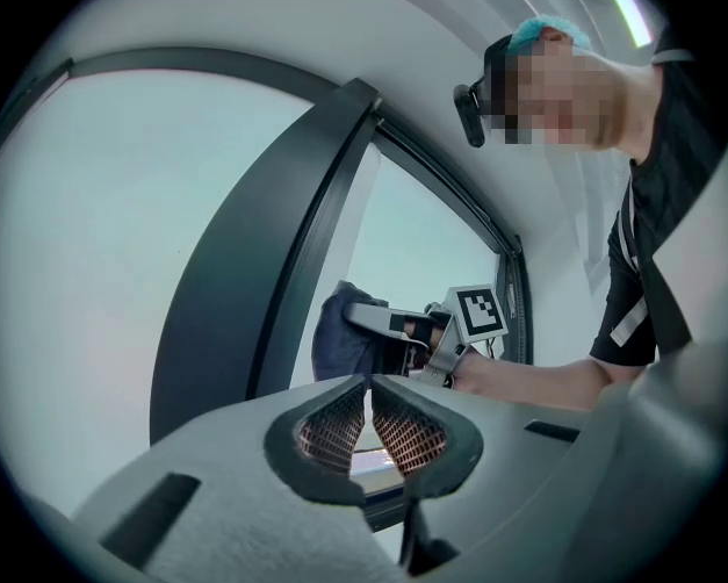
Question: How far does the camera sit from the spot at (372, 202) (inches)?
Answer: approximately 16.4 in

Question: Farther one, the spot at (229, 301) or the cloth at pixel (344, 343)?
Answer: the cloth at pixel (344, 343)

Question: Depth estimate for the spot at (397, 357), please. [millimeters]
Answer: approximately 226 mm

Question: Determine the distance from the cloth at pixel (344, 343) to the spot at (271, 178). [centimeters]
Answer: approximately 20.6 cm

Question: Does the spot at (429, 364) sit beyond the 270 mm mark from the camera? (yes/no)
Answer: no

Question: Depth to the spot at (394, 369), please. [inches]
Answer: approximately 8.9 in

